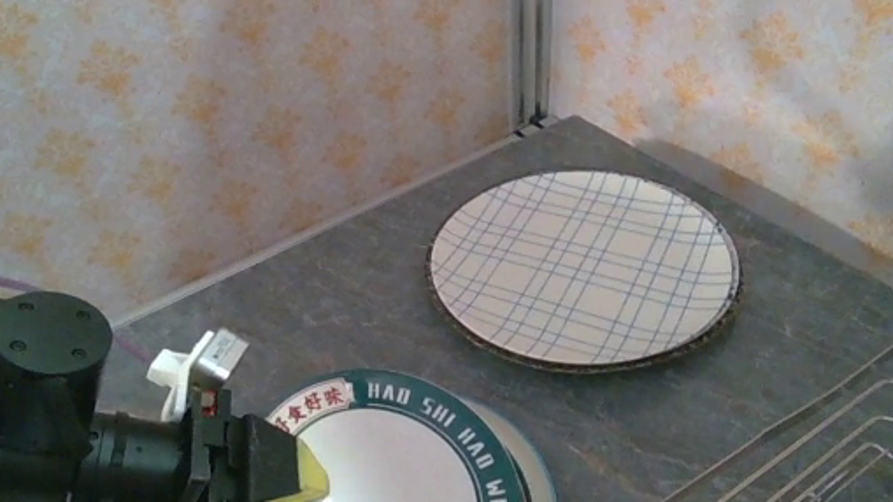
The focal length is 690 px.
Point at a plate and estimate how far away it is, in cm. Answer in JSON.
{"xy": [583, 272], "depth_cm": 60.5}
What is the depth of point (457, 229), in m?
0.67
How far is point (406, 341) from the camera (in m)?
0.62
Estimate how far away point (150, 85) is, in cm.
66.3
